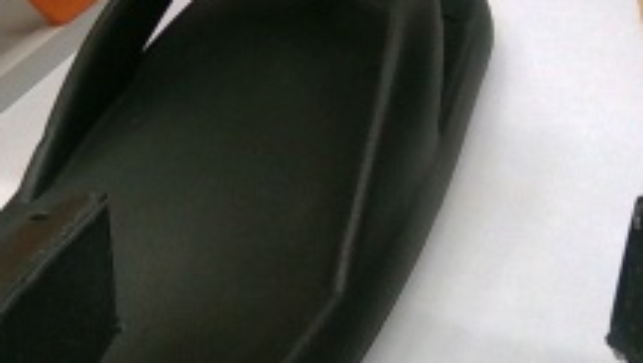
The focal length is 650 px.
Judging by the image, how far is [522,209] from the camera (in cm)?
19.3

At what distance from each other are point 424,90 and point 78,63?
0.094 m

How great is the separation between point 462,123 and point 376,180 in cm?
6.2

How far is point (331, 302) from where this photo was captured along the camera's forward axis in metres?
0.134

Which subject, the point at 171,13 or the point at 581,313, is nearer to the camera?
the point at 581,313

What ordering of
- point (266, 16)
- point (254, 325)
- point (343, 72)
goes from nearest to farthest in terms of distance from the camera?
point (254, 325) → point (343, 72) → point (266, 16)

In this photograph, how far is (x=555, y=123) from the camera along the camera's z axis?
0.229m

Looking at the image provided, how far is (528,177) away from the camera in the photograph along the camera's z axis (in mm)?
205

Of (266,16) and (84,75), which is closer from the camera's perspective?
(84,75)

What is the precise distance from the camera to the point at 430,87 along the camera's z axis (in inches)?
6.84

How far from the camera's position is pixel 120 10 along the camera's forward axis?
0.610 ft

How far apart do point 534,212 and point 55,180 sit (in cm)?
13.6

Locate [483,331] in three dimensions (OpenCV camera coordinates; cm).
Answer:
(3.9, 3.7, 15.7)

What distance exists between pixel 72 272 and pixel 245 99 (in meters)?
0.128

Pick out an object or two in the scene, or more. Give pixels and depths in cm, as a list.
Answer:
- sandal (266, 215): 16.1 cm

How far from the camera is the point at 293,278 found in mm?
144

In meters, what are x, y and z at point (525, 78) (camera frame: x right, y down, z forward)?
(0.078, -0.039, 0.253)

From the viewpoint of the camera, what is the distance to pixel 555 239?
18.4 cm
